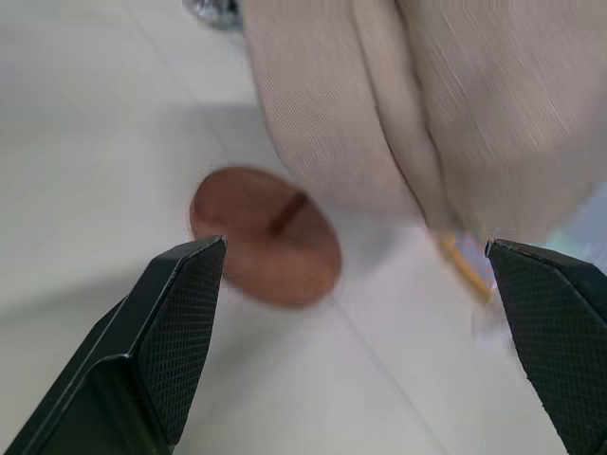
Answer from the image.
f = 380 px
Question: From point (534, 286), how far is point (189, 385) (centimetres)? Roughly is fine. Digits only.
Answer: 8

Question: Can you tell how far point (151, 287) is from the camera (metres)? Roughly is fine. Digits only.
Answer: 0.07

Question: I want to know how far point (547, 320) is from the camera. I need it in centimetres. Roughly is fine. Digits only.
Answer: 8

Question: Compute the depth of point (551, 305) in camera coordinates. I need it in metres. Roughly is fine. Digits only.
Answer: 0.08

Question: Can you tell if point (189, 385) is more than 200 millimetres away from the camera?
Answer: no

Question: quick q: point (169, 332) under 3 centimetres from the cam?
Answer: no

